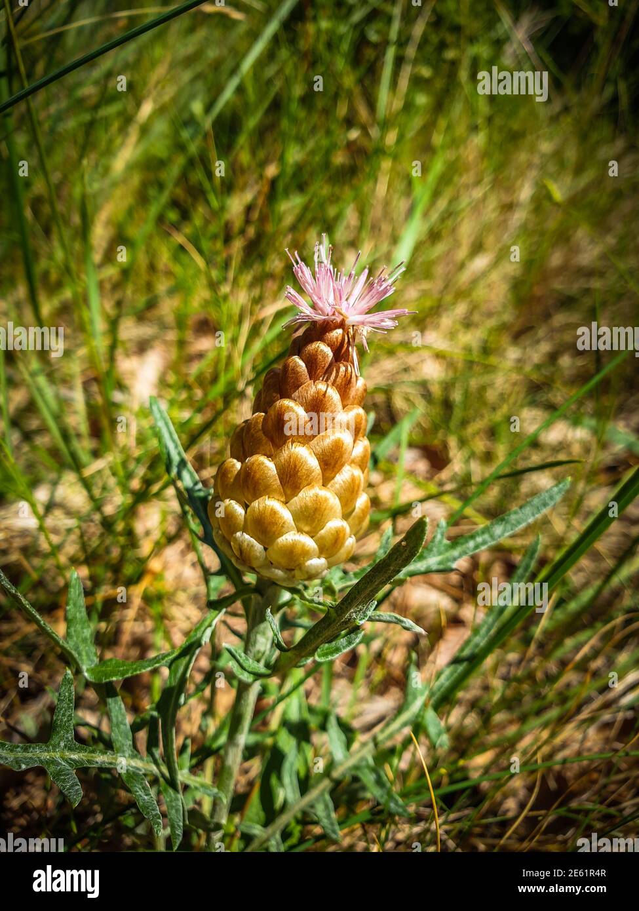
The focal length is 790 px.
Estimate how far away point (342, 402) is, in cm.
13.3
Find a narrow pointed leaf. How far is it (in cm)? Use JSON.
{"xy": [396, 620], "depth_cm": 12.7}
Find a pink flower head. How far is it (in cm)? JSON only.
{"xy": [343, 294], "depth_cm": 13.2}
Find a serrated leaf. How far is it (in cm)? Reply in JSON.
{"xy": [127, 754], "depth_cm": 14.1}
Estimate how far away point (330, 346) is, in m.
0.130
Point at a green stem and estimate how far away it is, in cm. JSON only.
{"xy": [244, 704], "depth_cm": 15.1}
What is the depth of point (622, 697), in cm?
21.2
